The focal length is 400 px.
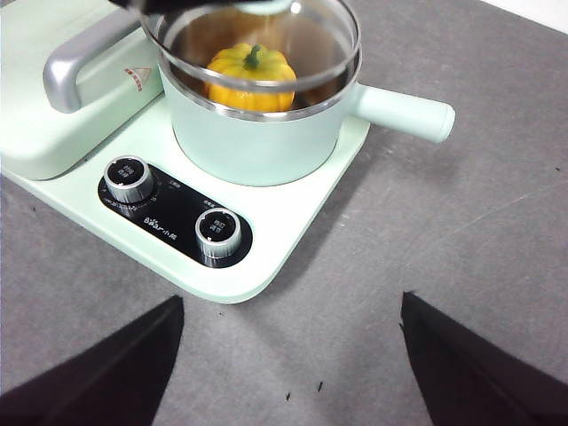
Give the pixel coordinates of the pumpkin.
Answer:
(249,74)

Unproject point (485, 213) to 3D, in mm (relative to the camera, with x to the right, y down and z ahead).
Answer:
(205, 2, 423)

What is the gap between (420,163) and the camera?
0.451 meters

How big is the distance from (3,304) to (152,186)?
15.2 cm

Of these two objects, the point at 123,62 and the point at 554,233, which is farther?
the point at 554,233

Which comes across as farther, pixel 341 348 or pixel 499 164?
pixel 499 164

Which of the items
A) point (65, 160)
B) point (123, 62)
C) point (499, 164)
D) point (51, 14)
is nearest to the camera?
point (65, 160)

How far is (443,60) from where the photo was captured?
554mm

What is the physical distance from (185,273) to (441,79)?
16.81 inches

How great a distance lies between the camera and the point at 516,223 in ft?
1.379

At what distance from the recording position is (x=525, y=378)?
0.247ft

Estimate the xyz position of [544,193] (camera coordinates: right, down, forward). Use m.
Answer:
(0.281, -0.021, 0.446)

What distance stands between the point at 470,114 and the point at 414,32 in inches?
6.57

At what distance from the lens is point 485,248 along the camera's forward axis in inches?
15.75

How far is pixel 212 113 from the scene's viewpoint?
276mm

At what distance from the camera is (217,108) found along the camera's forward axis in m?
0.271

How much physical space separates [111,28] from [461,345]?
341mm

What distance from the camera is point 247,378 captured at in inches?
12.32
